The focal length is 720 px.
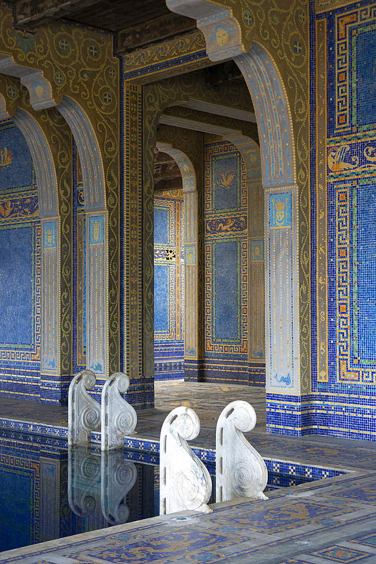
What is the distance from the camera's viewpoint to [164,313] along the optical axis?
1460 centimetres

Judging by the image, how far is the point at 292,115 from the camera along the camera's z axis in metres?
6.79

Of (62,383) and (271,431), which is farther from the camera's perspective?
(62,383)

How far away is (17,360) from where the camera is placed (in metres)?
10.7

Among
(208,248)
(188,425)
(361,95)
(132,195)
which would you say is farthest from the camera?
(208,248)

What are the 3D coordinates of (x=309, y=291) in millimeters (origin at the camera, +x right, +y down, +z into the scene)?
(1179, 96, 6934)

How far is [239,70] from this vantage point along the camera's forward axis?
936 centimetres

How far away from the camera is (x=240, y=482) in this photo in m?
4.68

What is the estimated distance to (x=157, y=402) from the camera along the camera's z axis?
32.2 ft

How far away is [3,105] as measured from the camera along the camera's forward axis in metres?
8.78

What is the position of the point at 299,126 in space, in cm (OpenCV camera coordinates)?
(106, -149, 686)

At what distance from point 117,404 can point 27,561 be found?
3.52m

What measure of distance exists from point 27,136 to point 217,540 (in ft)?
23.2

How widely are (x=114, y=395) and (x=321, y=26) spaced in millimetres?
4108

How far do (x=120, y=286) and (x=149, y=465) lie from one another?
9.49 ft

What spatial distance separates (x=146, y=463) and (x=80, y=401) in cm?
109

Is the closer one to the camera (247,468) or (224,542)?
(224,542)

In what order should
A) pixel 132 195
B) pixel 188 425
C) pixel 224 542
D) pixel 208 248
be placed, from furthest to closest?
pixel 208 248, pixel 132 195, pixel 188 425, pixel 224 542

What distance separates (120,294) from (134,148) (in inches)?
73.0

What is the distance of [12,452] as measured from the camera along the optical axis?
7172 millimetres

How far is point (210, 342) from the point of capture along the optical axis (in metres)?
13.0

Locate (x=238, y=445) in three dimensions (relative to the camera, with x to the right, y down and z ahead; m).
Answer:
(0.33, 1.07, 4.70)

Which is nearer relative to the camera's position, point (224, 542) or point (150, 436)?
point (224, 542)
